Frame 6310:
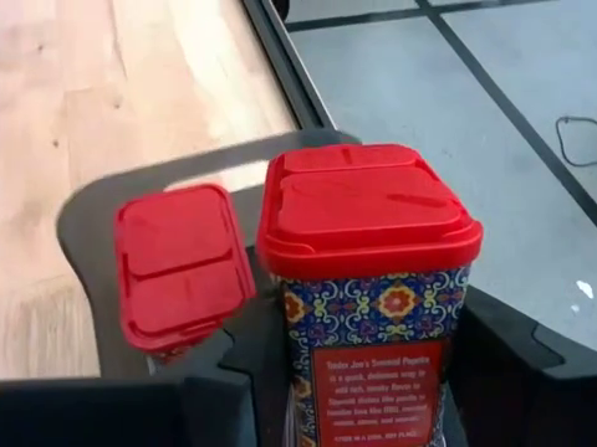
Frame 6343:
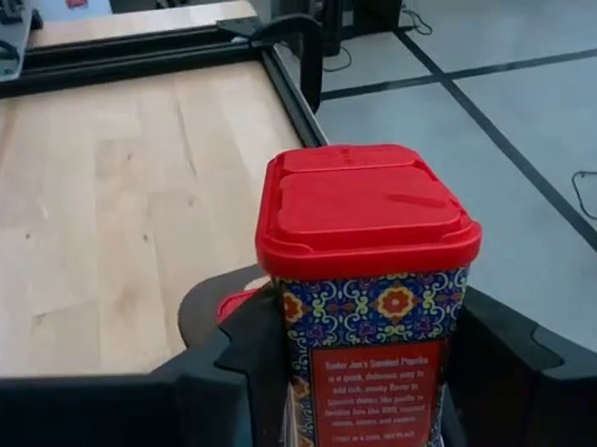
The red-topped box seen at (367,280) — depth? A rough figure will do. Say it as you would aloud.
Eight centimetres
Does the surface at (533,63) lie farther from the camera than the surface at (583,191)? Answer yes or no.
Yes
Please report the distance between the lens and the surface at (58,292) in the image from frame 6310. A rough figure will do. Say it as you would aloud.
Twenty-three centimetres
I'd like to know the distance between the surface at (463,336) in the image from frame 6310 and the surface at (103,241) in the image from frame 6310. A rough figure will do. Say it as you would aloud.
Fifteen centimetres
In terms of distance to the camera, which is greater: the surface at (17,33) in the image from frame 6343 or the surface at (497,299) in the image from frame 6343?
The surface at (497,299) in the image from frame 6343
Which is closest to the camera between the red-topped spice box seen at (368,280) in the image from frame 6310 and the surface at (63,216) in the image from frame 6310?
The red-topped spice box seen at (368,280) in the image from frame 6310
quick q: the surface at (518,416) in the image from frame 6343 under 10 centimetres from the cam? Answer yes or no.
Yes
